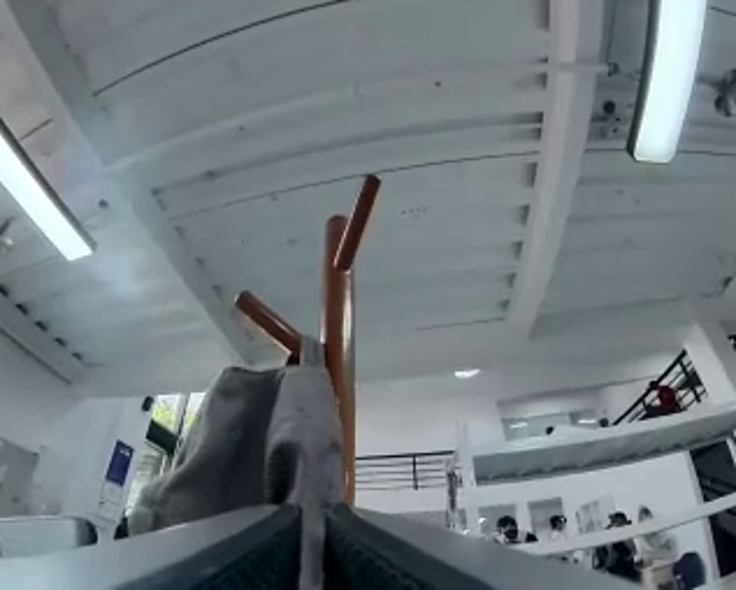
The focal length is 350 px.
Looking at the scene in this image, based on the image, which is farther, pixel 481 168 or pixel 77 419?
pixel 77 419

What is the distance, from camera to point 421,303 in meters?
2.334

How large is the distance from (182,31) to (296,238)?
112.5 cm

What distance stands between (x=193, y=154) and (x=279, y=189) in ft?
1.456

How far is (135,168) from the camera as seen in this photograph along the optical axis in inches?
57.67

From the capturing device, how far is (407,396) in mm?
7239

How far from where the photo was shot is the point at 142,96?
1.249 metres

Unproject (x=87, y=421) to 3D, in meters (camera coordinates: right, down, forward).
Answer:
(-2.839, 1.250, 2.729)

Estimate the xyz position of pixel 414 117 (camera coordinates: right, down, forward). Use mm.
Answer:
(211, -765, 1461)

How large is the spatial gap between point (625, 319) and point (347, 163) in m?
2.362

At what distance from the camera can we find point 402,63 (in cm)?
129.6

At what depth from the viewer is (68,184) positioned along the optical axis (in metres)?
1.462

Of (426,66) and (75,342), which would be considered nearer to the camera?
(426,66)

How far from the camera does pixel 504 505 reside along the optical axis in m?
6.231

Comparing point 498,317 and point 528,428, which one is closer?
point 498,317

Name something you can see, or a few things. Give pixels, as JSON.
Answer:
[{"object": "ribbed white ceiling", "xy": [342, 5]}]

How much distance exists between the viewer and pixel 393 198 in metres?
1.753

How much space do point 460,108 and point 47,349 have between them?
143.39 inches
